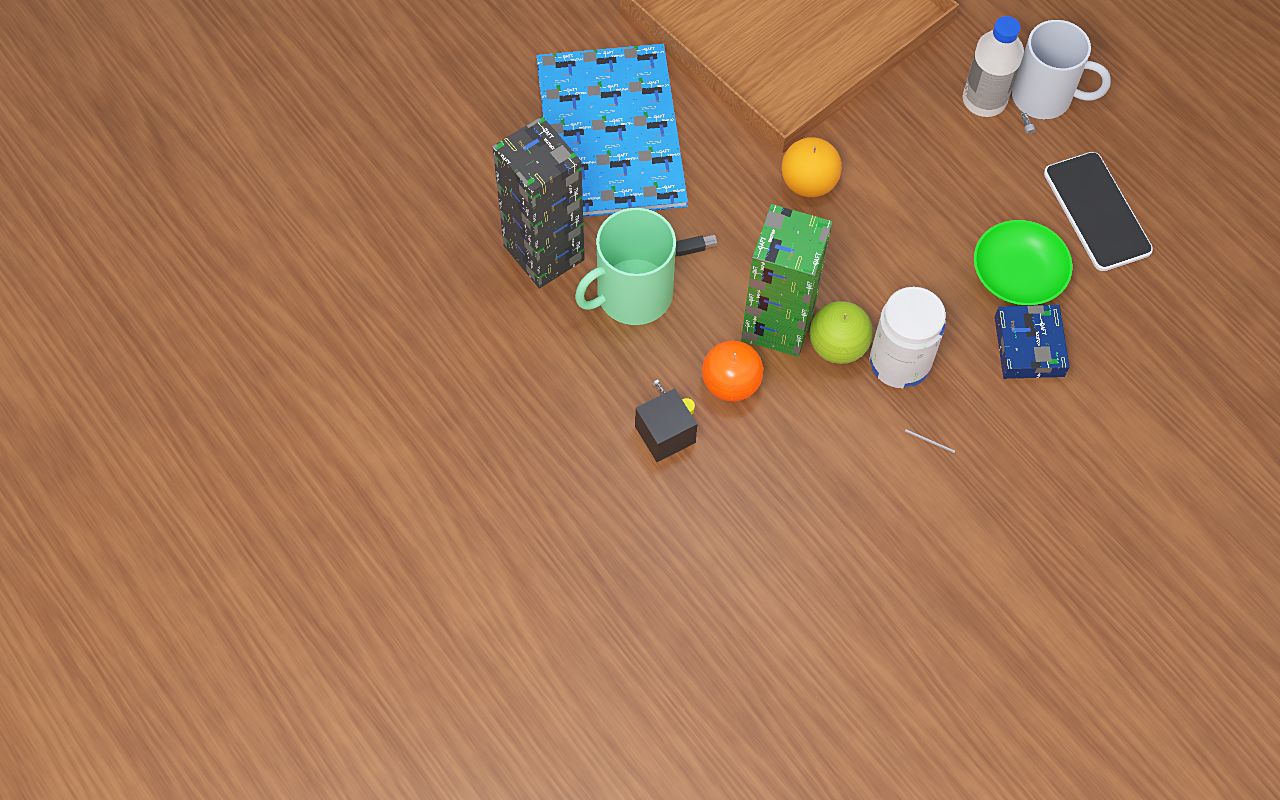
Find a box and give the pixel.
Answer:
(1031, 341)

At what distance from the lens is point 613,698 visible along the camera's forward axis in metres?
1.90

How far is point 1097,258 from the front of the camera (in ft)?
7.00

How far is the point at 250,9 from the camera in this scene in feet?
7.52

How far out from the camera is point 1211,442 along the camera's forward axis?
80.26 inches

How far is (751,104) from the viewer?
7.321ft

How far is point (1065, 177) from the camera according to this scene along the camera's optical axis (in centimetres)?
218.3

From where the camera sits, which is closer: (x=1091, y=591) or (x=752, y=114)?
(x=1091, y=591)

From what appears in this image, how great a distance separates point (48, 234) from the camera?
214.2 centimetres

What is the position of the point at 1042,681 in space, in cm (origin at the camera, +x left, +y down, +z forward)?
(-43.1, 30.2, 191.3)

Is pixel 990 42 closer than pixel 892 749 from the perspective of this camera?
No

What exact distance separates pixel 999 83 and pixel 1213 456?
0.52 meters

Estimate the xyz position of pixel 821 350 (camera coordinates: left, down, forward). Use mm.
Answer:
(-208, -57, 2041)

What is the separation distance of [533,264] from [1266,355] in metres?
0.86

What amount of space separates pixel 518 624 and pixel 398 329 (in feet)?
1.28

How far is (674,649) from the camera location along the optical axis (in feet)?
6.31

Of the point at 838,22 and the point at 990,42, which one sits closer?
the point at 990,42

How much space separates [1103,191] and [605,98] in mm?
622

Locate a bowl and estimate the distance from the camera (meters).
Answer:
(1023,262), 2.135 meters
